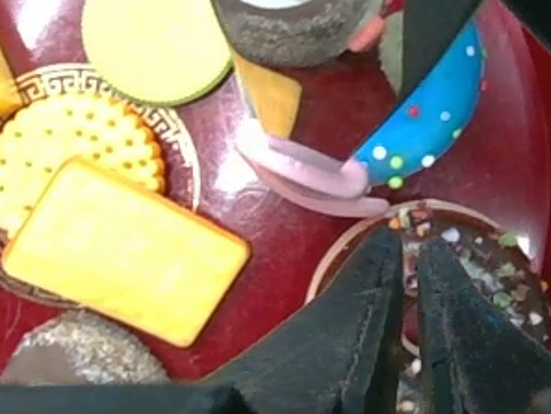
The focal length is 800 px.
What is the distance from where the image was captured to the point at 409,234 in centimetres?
21.1

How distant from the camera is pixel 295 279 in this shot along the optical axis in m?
0.241

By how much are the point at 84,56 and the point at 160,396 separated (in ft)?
0.721

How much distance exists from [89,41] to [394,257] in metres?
0.136

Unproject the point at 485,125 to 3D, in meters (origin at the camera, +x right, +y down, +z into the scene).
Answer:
(0.063, -0.024, 0.234)

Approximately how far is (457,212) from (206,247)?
0.069 meters

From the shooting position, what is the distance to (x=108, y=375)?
215 mm

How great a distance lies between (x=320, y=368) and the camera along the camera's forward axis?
8.6 cm

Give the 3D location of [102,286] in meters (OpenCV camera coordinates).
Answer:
(-0.044, 0.021, 0.226)

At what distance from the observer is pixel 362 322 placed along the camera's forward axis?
0.331 feet

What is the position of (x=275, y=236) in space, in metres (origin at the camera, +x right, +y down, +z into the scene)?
(0.001, 0.008, 0.241)

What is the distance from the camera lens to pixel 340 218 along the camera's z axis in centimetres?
23.8

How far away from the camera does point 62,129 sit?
0.231m

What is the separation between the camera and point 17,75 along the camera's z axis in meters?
0.245

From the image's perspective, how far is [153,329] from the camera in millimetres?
233

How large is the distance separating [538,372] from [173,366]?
175mm

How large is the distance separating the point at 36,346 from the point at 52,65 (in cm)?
8.1
